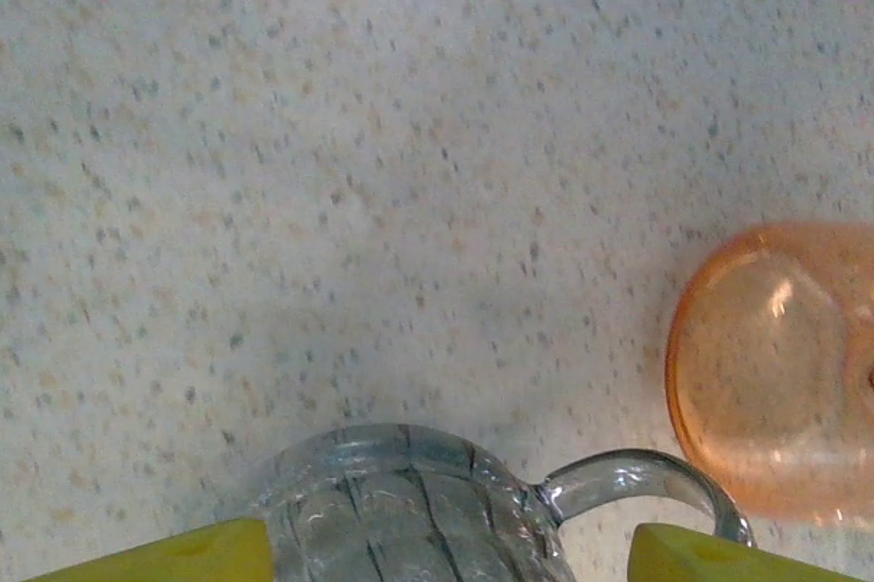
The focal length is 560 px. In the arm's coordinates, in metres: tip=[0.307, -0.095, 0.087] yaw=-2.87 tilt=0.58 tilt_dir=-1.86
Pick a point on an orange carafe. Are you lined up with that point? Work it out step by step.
Orange carafe: pixel (785, 353)
Going straight down, the gripper lands at: (405, 507)
Offset right in the image ≈ 0.161 m
Offset up in the image ≈ 0.032 m
Image right, in the arm's axes = (cos(yaw), sin(yaw)) = (cos(-2.87), sin(-2.87)) = (-0.963, -0.268)
Image up, in the arm's axes = (-sin(yaw), cos(yaw)) = (0.268, -0.963)
Move = offset right * image right + offset up * image up = 0.161 * (-0.963, -0.268) + 0.032 * (0.268, -0.963) = (-0.146, -0.074) m
New position = tip + move = (0.307, -0.095) + (-0.146, -0.074) = (0.161, -0.169) m
Distance to move = sqrt((-0.146)^2 + (-0.074)^2) = 0.164 m
Lined up (within 0.02 m)? 0.164 >= 0.02, so no
